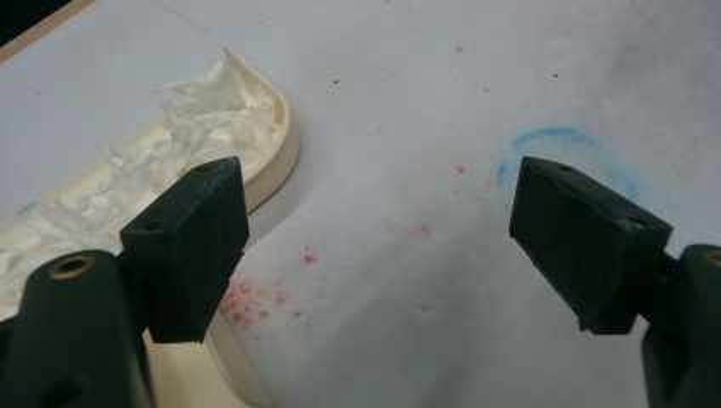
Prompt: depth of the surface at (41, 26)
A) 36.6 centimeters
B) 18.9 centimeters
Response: A

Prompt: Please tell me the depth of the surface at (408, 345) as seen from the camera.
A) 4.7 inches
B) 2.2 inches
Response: A

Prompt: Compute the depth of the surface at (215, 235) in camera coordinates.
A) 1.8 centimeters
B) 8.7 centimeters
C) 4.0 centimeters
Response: B

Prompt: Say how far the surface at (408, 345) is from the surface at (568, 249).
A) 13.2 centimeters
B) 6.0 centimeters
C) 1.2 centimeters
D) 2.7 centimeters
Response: B

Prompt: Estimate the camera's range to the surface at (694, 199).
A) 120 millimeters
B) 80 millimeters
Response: A

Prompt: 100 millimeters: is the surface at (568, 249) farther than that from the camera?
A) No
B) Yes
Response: A

